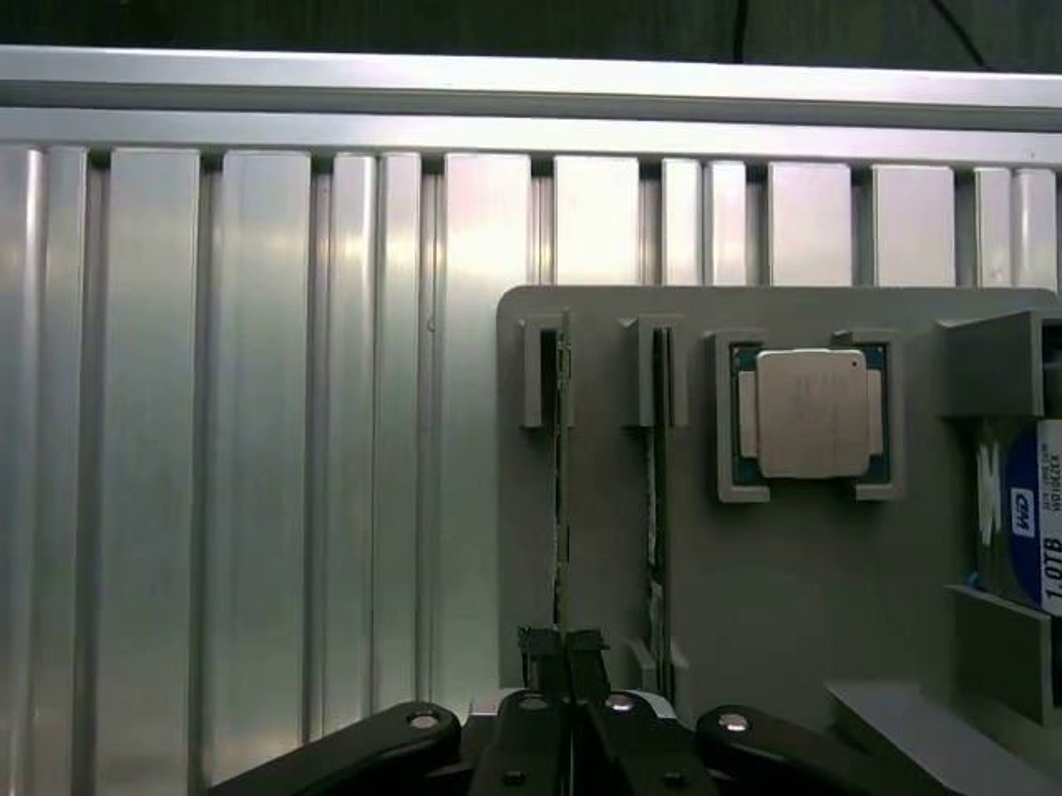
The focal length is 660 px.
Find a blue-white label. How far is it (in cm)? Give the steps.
Position in the image: (1031, 485)
Edges: (1030, 428), (1030, 599)
Apparent size = 599 - 428 = 171 px
Real size ≈ 5.4 cm
Distance from the camera = focal length × real size / apparent size = 660 × 5.4 / 171 = 20.8 cm
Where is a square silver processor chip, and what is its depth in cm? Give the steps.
Position in the image: (813, 402)
Edges: (807, 350), (807, 478)
Apparent size = 478 - 350 = 128 px
Real size ≈ 4.3 cm
Distance from the camera = focal length × real size / apparent size = 660 × 4.3 / 128 = 22.2 cm
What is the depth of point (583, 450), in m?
0.226
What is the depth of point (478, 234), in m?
0.236
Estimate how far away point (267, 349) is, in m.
0.232
